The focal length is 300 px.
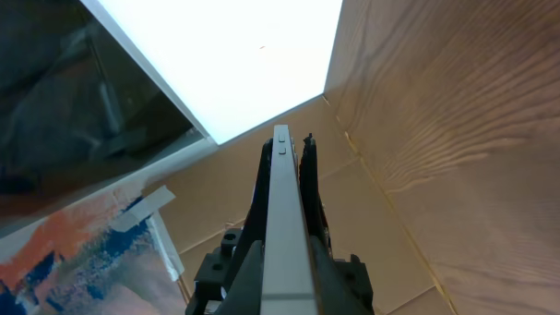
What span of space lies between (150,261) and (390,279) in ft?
2.109

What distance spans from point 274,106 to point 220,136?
0.184 metres

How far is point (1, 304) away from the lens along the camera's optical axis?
2.608 feet

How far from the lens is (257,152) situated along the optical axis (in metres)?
0.891

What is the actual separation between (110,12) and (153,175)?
58.0 centimetres

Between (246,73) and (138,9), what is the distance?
0.275 metres

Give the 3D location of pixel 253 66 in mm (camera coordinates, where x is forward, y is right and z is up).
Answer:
(621, -56, 190)

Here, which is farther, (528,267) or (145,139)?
(145,139)

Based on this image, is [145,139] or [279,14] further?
[145,139]

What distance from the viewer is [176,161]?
0.893 metres

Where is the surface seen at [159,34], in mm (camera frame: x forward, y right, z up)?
(444, -182, 184)

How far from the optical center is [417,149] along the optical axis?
0.547 meters

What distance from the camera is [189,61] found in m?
0.527

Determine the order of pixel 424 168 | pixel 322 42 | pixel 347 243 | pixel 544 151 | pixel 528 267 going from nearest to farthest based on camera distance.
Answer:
pixel 544 151, pixel 528 267, pixel 424 168, pixel 322 42, pixel 347 243

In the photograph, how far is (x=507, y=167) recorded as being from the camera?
1.208ft

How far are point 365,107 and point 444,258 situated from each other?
373 millimetres

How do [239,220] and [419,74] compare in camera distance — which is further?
[239,220]

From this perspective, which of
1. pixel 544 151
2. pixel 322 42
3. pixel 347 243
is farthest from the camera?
pixel 347 243

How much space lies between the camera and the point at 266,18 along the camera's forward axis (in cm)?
50.3

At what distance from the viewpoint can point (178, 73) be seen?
0.550m

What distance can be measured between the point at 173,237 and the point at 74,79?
482 millimetres

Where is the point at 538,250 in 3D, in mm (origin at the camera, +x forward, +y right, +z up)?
(387, 334, -120)

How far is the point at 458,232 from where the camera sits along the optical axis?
1.794 ft
